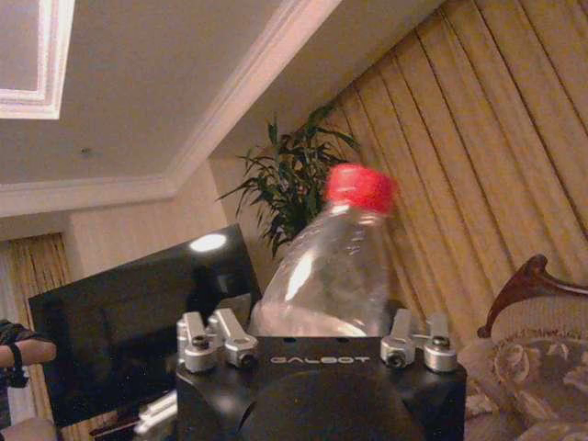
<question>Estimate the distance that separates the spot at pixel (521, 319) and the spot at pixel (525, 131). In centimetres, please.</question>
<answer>99.5cm.</answer>
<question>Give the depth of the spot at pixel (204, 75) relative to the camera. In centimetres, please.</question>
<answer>226.5cm.</answer>
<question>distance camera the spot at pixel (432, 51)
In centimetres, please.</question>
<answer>216.1cm.</answer>
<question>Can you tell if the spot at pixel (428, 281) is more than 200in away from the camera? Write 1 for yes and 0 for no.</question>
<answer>0</answer>
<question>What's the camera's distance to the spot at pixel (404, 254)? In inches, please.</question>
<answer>99.4in.</answer>
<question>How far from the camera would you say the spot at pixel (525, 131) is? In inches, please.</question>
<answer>73.1in.</answer>
